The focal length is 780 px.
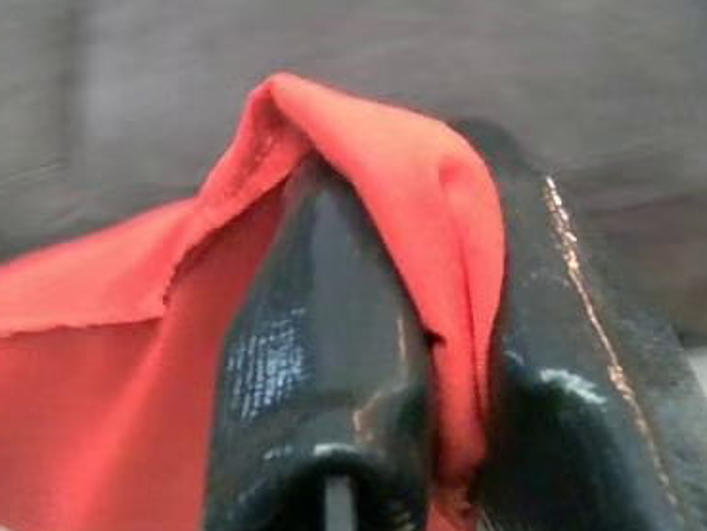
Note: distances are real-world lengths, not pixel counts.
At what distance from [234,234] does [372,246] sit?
40 mm

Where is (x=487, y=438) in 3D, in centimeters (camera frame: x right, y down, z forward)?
(1.0, 1.3, 6.2)

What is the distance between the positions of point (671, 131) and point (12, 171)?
46.3 cm

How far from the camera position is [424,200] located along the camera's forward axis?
6.2cm

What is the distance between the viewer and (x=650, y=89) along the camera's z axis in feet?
1.731

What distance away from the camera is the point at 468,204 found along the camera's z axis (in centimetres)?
6.4

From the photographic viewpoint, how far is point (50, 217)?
1.814ft

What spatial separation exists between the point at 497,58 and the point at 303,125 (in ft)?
1.599

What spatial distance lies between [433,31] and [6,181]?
32.5 cm

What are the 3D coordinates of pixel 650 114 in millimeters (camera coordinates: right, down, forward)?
(201, -104, 527)

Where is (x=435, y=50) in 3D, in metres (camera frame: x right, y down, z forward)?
(0.057, -0.150, 0.532)

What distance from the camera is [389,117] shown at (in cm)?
7.0

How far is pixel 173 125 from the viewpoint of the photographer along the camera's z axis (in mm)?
535

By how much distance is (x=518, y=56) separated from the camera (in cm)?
53.0

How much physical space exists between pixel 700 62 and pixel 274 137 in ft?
1.717

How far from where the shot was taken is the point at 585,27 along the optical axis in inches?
21.12

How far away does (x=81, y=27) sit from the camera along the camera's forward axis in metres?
0.580
